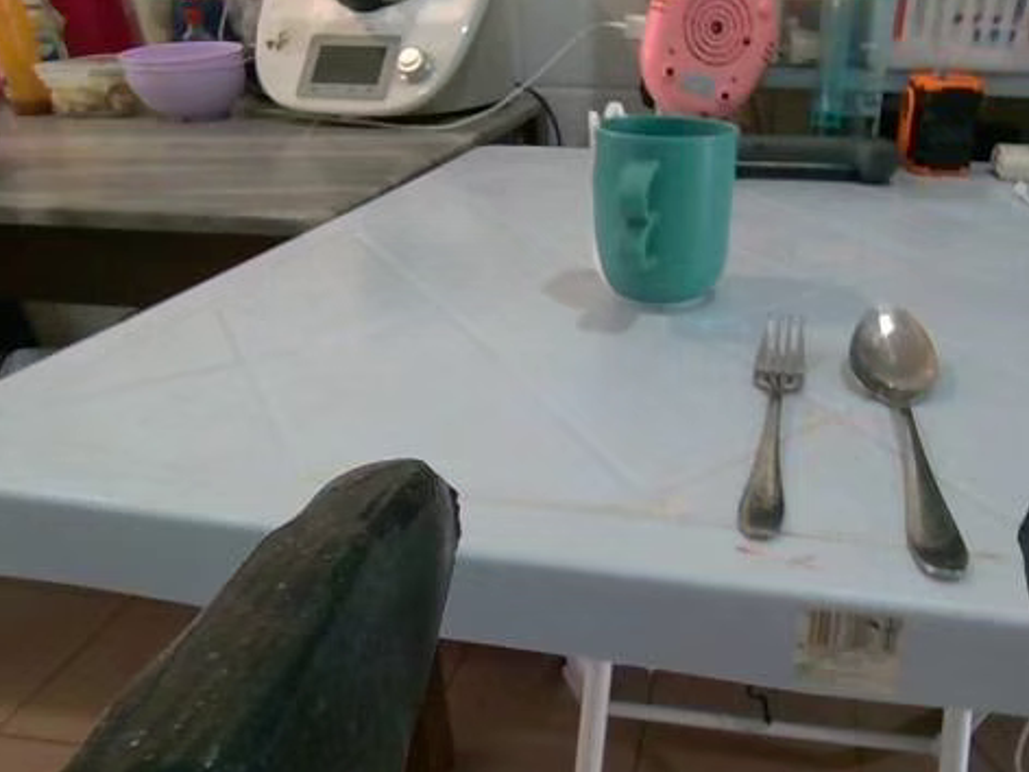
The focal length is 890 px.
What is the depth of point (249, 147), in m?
0.948
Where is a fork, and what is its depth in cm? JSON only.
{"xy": [779, 371], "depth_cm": 42.1}
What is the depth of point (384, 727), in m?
0.080
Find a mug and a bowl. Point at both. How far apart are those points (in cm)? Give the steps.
Mug: pixel (661, 171), depth ≈ 44.5 cm
Bowl: pixel (182, 83), depth ≈ 105.5 cm
Difference in the image plane ≈ 63.3 cm
Depth difference = 105.5 − 44.5 = 61.0 cm
Distance = √(difference in the image plane² + depth difference²) = √(63.3² + 61.0²) = 87.9 cm
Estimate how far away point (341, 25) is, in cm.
106.0
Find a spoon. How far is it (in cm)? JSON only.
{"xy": [894, 363], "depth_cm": 40.7}
